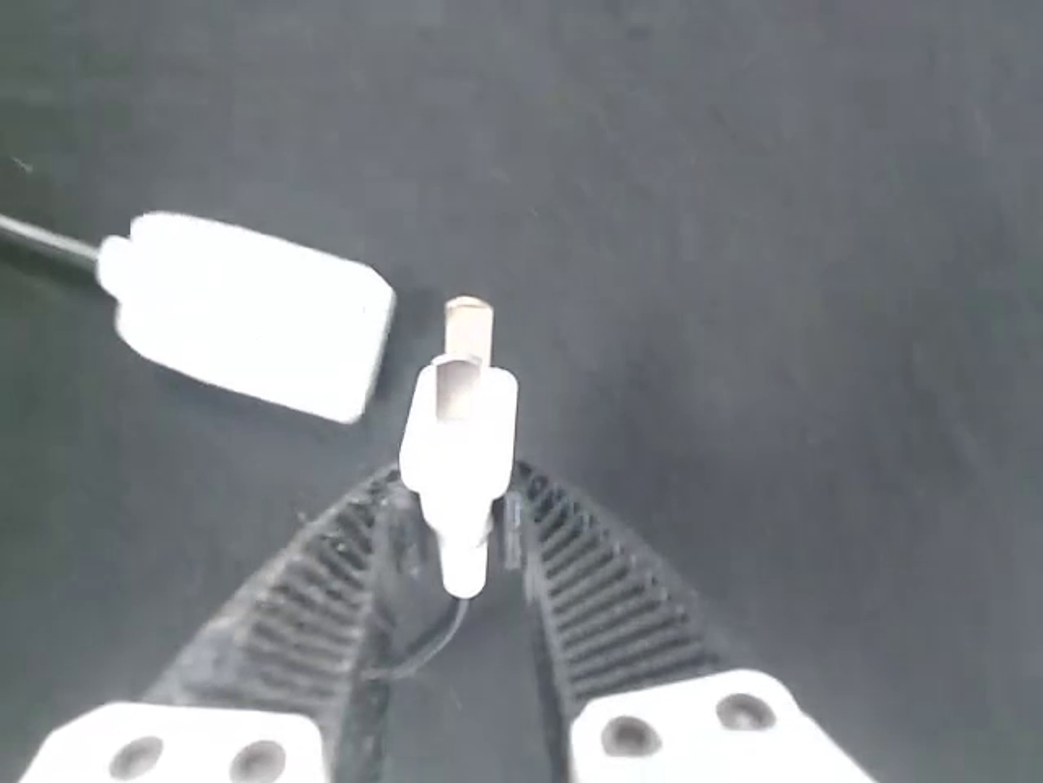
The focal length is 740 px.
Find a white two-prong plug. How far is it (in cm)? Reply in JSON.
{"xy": [462, 428], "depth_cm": 11.6}
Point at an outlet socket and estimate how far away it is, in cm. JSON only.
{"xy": [243, 333], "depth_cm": 15.2}
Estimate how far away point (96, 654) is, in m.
0.172
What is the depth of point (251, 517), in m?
0.173
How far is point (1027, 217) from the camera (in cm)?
19.0
